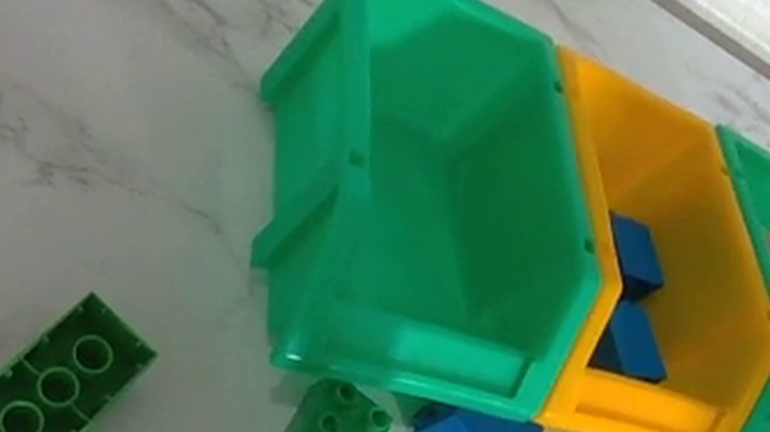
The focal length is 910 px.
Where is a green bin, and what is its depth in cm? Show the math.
Location: (426, 243)
Edge pixels: (275, 141), (586, 210)
Size in pixels = √((586 - 275)² + (210 - 141)²) = 319 px
Actual size ≈ 13.8 cm
Distance from the camera = focal length × actual size / size in pixels = 910 × 13.8 / 319 = 39.4 cm
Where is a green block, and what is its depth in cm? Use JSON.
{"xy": [26, 416], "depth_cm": 27.8}
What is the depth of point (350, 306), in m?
0.320
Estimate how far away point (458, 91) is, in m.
0.444
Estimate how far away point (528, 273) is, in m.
0.395
